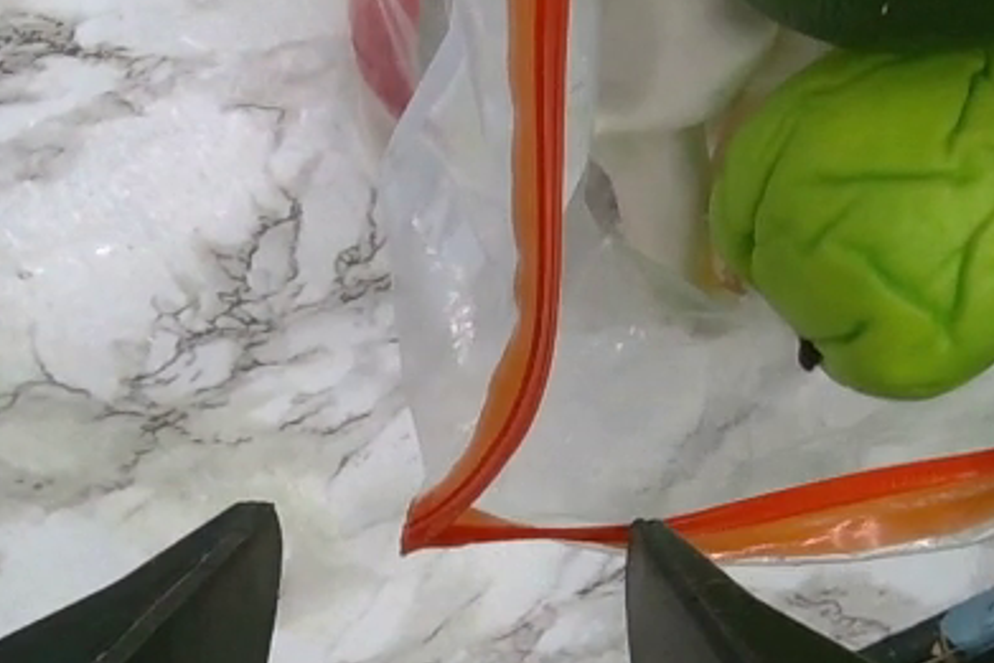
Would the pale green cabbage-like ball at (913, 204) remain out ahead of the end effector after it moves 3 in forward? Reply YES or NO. NO
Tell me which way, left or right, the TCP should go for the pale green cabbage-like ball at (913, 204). right
